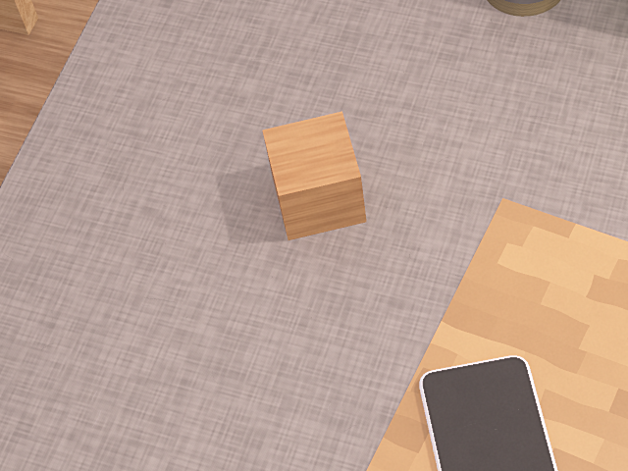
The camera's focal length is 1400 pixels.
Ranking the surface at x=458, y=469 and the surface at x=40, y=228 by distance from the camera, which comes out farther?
the surface at x=40, y=228

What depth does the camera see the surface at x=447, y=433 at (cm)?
roughly 91.3 centimetres

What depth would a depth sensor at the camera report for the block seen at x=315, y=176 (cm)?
roughly 97.2 centimetres

